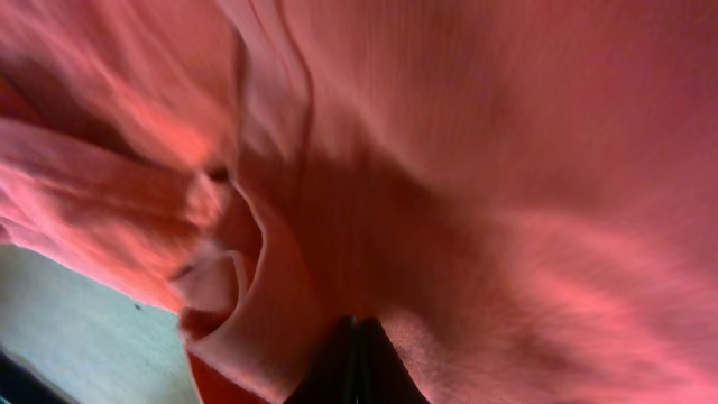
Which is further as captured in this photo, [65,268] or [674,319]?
[65,268]

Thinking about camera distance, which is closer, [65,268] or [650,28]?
[650,28]

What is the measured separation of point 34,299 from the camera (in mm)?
247

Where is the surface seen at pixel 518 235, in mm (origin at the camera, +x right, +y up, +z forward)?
(44, -9, 97)

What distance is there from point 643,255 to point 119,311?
0.800 ft

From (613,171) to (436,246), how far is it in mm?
48

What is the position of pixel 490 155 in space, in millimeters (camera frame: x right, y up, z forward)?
(34, 11, 91)

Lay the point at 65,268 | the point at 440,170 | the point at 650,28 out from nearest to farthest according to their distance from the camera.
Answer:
the point at 650,28 < the point at 440,170 < the point at 65,268

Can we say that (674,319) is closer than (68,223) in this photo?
Yes

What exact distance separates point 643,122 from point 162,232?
0.140 meters

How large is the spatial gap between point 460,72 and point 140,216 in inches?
4.44

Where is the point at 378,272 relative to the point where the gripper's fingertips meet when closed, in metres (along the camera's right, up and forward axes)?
(0.008, 0.012, 0.022)

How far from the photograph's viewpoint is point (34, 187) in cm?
12.5

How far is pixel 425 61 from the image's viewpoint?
8.7cm

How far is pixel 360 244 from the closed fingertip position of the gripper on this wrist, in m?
0.029

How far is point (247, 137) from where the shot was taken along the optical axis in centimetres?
11.4

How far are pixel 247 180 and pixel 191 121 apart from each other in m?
0.028

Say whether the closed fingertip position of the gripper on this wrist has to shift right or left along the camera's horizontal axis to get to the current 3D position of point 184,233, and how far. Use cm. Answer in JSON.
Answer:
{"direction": "left", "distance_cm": 5.9}

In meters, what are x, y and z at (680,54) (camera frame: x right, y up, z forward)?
(0.064, 0.029, 0.071)

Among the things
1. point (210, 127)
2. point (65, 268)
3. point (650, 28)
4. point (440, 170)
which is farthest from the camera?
point (65, 268)

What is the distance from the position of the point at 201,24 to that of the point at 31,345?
12.37 inches

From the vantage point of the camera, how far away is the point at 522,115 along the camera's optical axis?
86 mm

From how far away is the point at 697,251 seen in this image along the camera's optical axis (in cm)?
8.3

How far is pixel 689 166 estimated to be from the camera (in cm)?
7.8

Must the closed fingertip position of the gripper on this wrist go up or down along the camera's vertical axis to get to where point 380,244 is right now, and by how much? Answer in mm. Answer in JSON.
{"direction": "up", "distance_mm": 21}

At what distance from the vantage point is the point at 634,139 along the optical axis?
80 mm

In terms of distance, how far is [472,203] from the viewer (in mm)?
99
